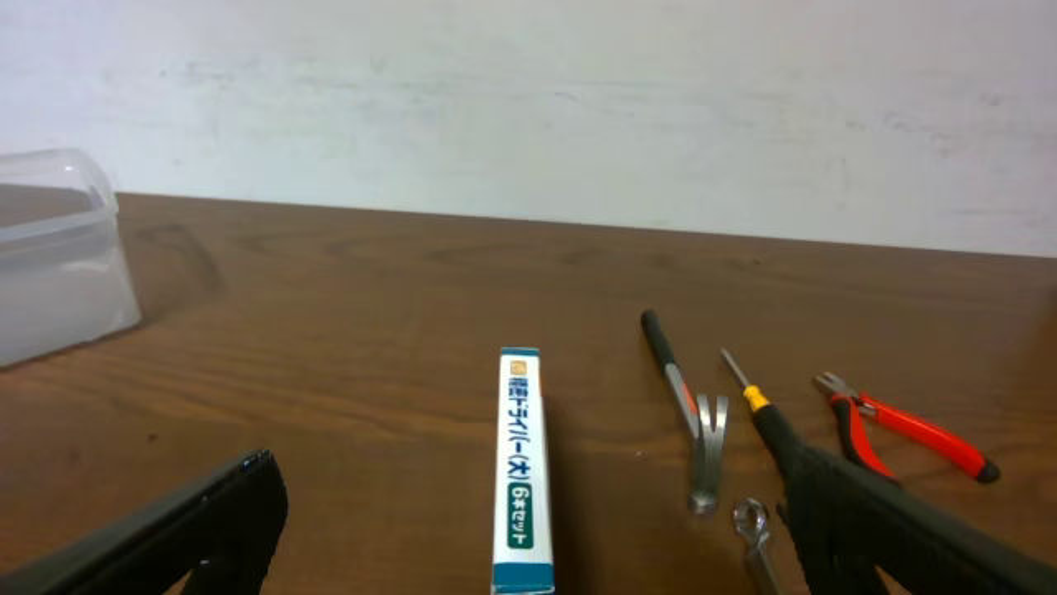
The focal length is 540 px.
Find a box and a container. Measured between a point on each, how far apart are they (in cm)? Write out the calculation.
Box: at (522, 556), depth ≈ 17.2 cm
Container: at (68, 296), depth ≈ 36.8 cm
Offset in the image plane ≈ 32.6 cm
Depth offset = 36.8 - 17.2 = 19.6 cm
Distance = √(offset in the image plane² + depth offset²) = √(32.6² + 19.6²) = 38.0 cm
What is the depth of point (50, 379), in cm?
35.3
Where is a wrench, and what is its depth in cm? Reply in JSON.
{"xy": [750, 511], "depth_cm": 28.7}
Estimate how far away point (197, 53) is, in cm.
56.1
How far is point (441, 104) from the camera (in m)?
0.564
